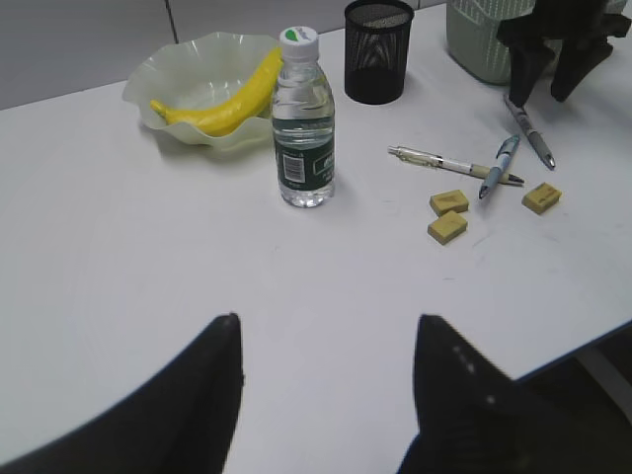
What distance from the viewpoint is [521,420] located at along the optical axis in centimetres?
7.4

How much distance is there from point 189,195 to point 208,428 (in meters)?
0.439

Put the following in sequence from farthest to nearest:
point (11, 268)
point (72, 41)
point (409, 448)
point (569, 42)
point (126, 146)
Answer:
point (72, 41) > point (126, 146) > point (569, 42) > point (11, 268) > point (409, 448)

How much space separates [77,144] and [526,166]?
50.9cm

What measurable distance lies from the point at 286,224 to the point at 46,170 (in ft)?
0.930

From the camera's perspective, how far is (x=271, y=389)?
14.27 inches

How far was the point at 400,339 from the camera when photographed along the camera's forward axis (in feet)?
1.275

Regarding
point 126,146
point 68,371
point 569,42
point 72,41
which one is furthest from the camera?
point 72,41

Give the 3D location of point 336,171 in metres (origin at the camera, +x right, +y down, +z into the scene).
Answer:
(0.022, -0.053, 0.530)

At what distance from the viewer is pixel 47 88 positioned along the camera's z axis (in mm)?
635

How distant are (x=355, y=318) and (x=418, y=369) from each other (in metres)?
0.291

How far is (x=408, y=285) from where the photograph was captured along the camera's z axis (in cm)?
42.4

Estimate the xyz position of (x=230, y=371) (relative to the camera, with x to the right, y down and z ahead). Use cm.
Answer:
(-1.9, 3.3, 10.5)

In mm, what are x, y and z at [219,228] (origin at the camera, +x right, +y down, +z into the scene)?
(-95, 9, 475)

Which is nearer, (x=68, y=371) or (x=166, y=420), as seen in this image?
(x=166, y=420)

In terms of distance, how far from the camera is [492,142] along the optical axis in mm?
555

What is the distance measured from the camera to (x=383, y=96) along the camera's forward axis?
23.94 inches

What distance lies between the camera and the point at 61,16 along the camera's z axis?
0.588 metres

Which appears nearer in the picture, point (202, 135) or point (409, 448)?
point (409, 448)

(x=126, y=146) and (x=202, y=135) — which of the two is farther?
(x=126, y=146)

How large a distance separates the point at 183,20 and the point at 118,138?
0.193 metres

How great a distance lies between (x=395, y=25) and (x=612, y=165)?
28.9 centimetres

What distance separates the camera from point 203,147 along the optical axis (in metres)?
0.564
